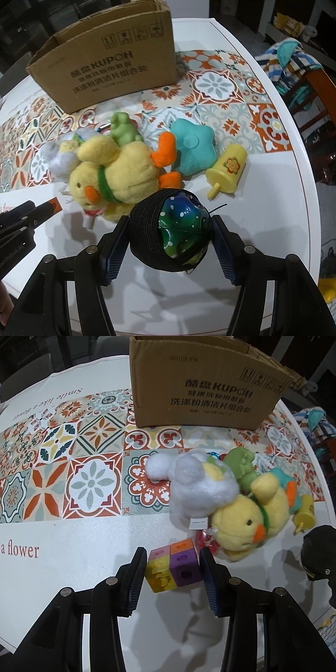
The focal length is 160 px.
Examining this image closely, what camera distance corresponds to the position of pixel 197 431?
237 millimetres

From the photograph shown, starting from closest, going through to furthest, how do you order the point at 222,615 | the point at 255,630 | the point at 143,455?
the point at 255,630
the point at 222,615
the point at 143,455

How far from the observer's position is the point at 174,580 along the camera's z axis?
104mm

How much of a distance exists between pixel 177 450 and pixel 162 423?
0.169 feet

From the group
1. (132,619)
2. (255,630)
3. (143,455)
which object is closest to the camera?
(255,630)

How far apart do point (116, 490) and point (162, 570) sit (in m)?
0.124

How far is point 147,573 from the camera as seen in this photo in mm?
104

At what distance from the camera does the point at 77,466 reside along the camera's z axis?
0.189 m

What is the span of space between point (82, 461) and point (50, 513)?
0.276ft

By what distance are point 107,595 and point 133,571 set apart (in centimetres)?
2.4

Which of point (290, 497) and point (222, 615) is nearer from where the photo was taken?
point (222, 615)

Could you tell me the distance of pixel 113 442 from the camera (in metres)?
0.207

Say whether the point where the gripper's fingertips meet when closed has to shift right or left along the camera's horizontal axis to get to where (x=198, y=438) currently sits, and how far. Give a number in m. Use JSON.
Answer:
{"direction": "right", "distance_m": 0.045}

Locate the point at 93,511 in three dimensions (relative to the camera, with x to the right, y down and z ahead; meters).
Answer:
(-0.092, 0.009, 0.180)

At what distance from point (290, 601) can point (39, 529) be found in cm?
25.6

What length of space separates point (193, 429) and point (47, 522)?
0.836ft

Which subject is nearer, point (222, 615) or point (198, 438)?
point (222, 615)

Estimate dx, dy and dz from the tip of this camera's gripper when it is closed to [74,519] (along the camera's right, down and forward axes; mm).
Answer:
(-119, -20, 43)

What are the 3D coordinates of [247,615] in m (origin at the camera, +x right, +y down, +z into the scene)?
(0.033, 0.046, 0.047)

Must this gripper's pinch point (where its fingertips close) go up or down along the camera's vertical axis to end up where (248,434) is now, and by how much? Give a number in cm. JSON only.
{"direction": "up", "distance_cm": 17.6}

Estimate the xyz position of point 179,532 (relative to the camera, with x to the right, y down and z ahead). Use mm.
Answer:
(14, 34, 192)

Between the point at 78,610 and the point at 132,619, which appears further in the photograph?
the point at 132,619

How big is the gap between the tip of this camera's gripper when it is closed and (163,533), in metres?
0.061

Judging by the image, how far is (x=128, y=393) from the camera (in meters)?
0.240

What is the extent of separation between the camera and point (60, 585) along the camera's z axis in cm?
14.7

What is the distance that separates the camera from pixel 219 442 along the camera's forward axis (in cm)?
24.0

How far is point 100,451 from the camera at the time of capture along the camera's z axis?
0.655ft
